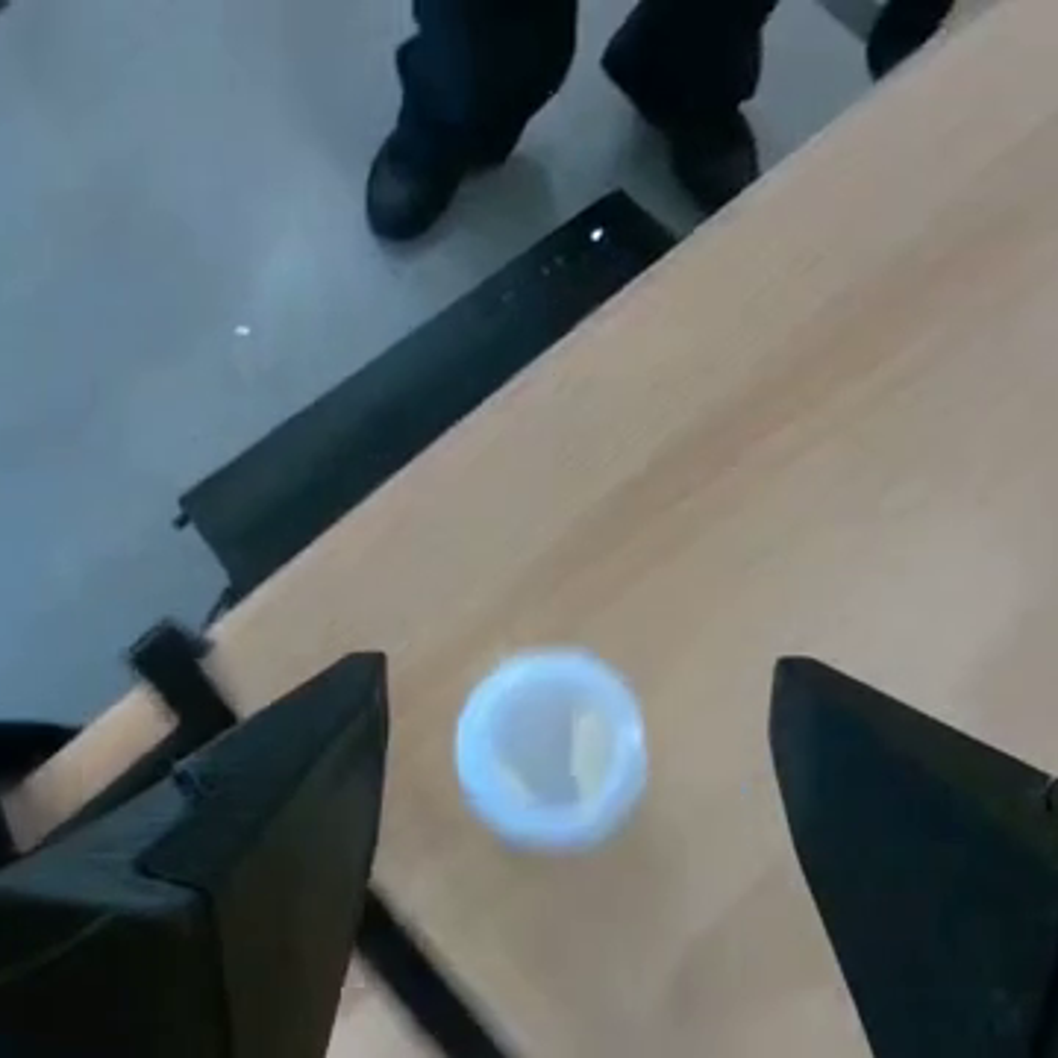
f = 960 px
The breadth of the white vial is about 4.0 centimetres.
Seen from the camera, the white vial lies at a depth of 20.8 centimetres.
